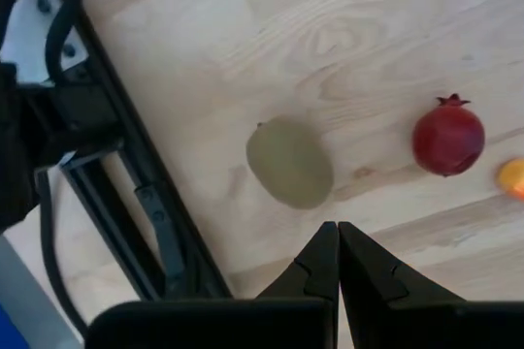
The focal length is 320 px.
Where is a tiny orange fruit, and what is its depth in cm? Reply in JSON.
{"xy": [522, 179], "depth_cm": 22.1}
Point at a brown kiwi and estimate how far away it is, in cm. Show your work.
Pixel: (288, 162)
Endpoints: (270, 120), (311, 208)
Span in pixels = √((311 - 270)² + (208 - 120)²) = 97 px
Actual span ≈ 6.7 cm
Depth = focal length · actual span / span in pixels = 320 · 6.7 / 97 = 22.1 cm
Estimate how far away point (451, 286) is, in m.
0.27
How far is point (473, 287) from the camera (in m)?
0.27
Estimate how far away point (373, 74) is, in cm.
22.1
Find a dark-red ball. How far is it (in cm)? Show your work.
Pixel: (447, 139)
Endpoints: (423, 168), (471, 112)
Span in pixels = √((471 - 423)² + (168 - 112)²) = 74 px
Actual span ≈ 4.5 cm
Depth = focal length · actual span / span in pixels = 320 · 4.5 / 74 = 19.5 cm
